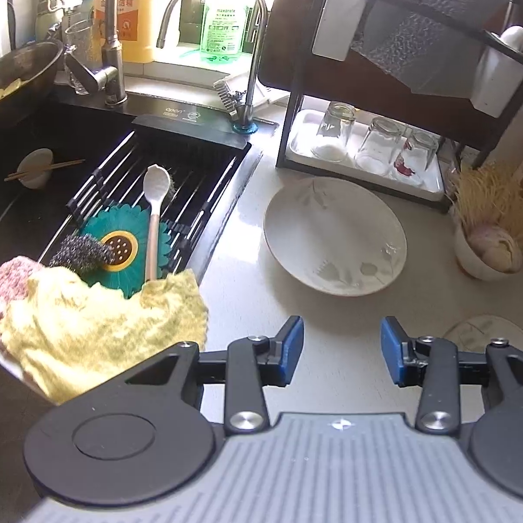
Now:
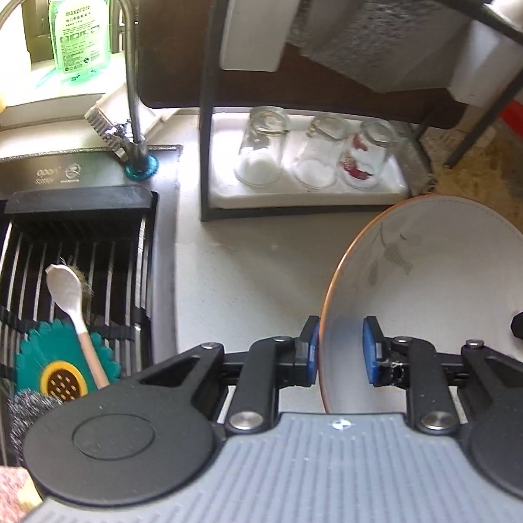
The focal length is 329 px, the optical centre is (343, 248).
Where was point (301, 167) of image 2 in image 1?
[362, 159]
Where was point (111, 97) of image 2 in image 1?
[236, 77]
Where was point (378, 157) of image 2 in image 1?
[422, 164]
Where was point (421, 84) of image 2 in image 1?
[447, 91]
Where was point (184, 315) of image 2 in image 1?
[240, 213]
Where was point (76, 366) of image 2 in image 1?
[136, 238]
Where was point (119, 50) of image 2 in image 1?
[248, 51]
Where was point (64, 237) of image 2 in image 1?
[169, 160]
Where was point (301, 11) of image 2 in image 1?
[361, 25]
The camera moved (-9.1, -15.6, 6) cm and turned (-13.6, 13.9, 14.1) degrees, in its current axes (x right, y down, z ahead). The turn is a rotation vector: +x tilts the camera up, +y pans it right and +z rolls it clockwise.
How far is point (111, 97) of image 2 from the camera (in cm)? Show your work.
Match in image 1: (236, 77)
Lens distortion: too large to triangulate
Depth by eye ≈ 31.3 cm
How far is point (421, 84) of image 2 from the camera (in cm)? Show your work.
Match in image 1: (447, 91)
Lens distortion: too large to triangulate
Depth by eye ≈ 28.1 cm
